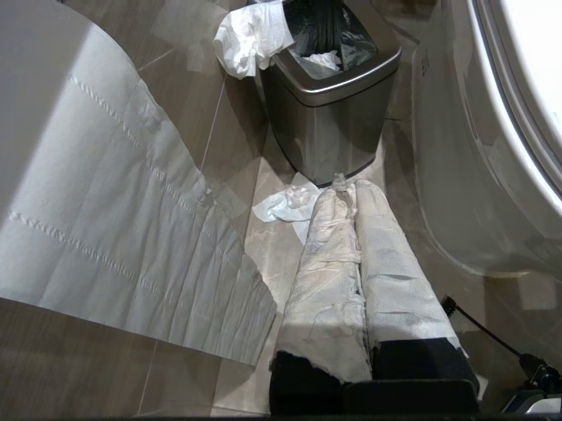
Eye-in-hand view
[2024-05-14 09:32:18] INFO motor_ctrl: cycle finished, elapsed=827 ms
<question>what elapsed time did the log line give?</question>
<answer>the log line gave an elapsed time of 827 ms.</answer>
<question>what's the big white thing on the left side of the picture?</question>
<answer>it looks like a big sheet of white paper with lines of embossed or perforated marks across it.</answer>
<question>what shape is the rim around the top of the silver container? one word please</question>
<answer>rectangular</answer>
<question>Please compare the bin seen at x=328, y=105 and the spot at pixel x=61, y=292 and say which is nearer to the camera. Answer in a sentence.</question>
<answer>Checking the bin seen at x=328, y=105 against the spot at pixel x=61, y=292, the one with less depth is the spot at pixel x=61, y=292.</answer>
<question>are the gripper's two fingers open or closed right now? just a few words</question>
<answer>closed or nearly closed</answer>
